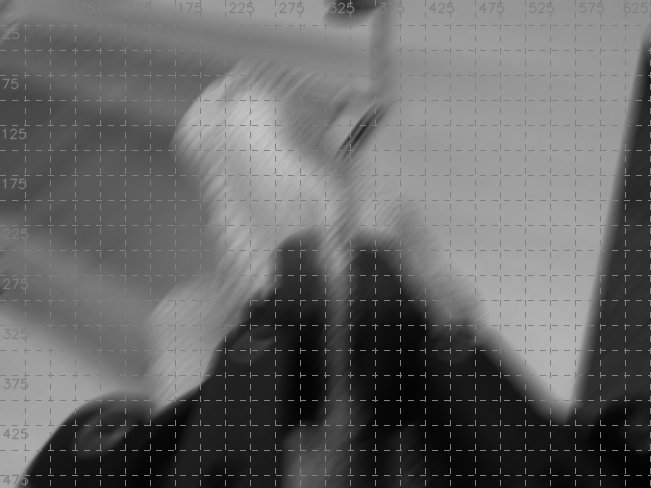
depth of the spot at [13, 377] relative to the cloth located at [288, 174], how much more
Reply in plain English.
The spot at [13, 377] sits 12.3 centimeters further back.

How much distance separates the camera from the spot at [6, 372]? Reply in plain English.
23.7 centimeters from the camera.

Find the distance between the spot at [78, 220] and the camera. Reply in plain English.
It's 30.1 centimeters away.

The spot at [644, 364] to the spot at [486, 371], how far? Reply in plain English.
The distance is about 97.1 centimeters.

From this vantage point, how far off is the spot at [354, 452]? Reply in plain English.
About 8.3 centimeters from the camera.

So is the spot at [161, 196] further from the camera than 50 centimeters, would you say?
no

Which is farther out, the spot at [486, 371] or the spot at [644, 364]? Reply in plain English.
It would be the spot at [644, 364].

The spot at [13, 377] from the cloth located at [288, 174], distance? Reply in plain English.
Just about 22.7 centimeters.

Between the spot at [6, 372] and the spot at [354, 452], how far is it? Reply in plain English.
24.4 centimeters

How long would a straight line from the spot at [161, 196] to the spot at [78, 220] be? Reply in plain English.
Approximately 6.1 centimeters.

